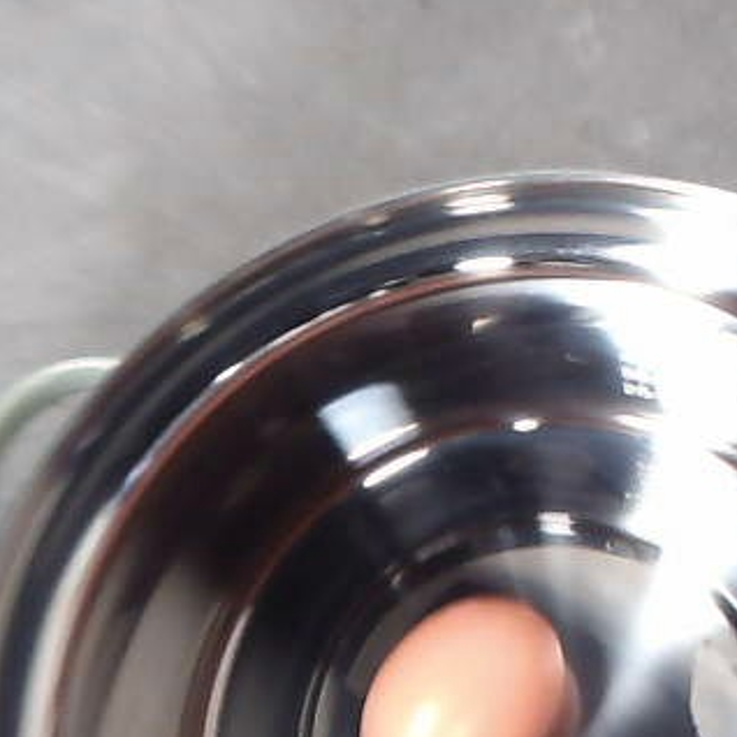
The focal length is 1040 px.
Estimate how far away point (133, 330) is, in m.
0.439
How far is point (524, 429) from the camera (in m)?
0.290
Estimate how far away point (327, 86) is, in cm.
46.4
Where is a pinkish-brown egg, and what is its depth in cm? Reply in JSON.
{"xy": [466, 705], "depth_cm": 25.4}
